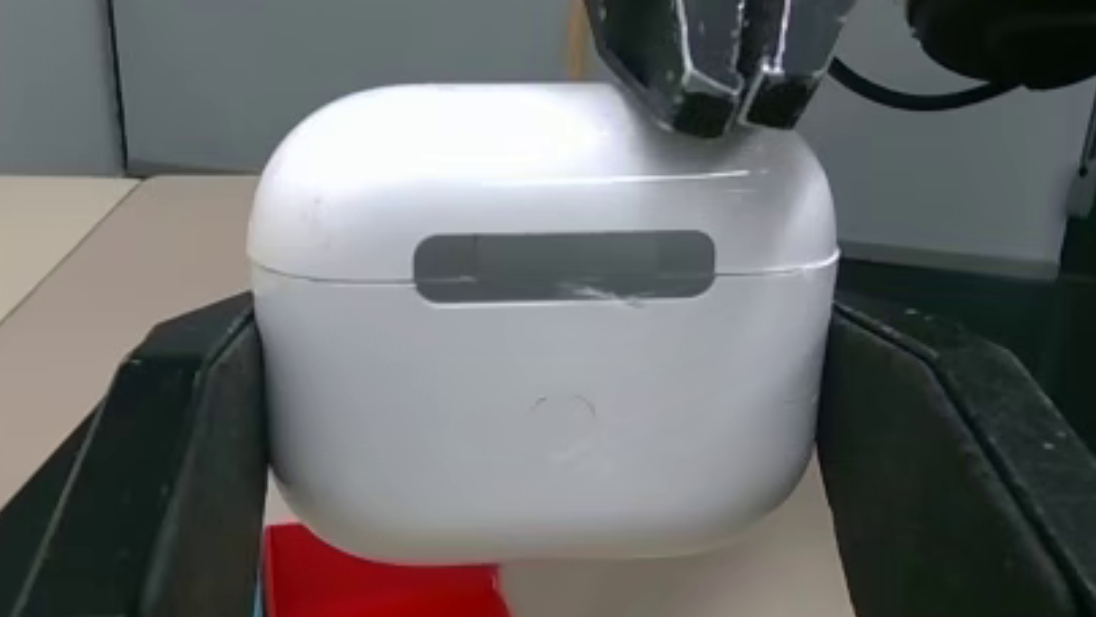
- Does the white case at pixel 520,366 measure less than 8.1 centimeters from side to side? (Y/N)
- Y.
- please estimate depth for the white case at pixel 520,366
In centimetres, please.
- Around 9.0 centimeters.
